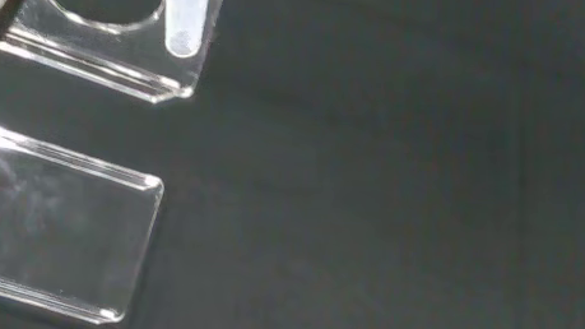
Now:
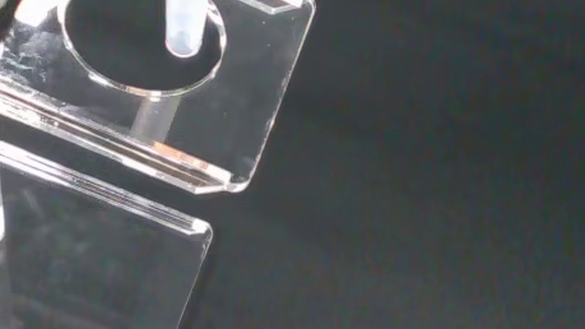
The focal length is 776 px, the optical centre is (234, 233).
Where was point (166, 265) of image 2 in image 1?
[125, 215]
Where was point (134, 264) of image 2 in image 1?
[97, 215]
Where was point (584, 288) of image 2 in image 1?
[477, 216]
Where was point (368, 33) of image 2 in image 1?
[282, 18]
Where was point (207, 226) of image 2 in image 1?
[158, 180]
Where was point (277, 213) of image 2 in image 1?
[216, 168]
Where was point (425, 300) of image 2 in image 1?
[346, 232]
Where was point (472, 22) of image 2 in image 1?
[369, 6]
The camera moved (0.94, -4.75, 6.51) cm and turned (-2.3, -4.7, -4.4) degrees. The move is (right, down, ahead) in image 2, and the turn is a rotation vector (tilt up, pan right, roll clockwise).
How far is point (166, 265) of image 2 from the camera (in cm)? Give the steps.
Same point in image 1: (125, 215)
Lens distortion: small
Corrected for the turn = (125, 215) rotated by (2.3, 4.7, 4.4) degrees = (192, 178)
Disparity in y = 178 - 265 = -87 px
Pixels from centre = 178 - 233 = -55 px
Depth = (focal length * move down - pixels from centre * move ahead) / disparity = (776 * (-4.75) - (-55) * 6.51) / (-87) = (-3686 - (-358.05)) / (-87) = -3327.95 / (-87) = 38.3 cm
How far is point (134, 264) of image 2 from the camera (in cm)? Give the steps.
Same point in image 1: (97, 215)
Lens distortion: small
Corrected for the turn = (97, 215) rotated by (2.3, 4.7, 4.4) degrees = (165, 176)
Disparity in y = 176 - 264 = -88 px
Pixels from centre = 176 - 233 = -57 px
Depth = (focal length * move down - pixels from centre * move ahead) / disparity = (776 * (-4.75) - (-57) * 6.51) / (-88) = (-3686 - (-371.07)) / (-88) = -3314.93 / (-88) = 37.7 cm
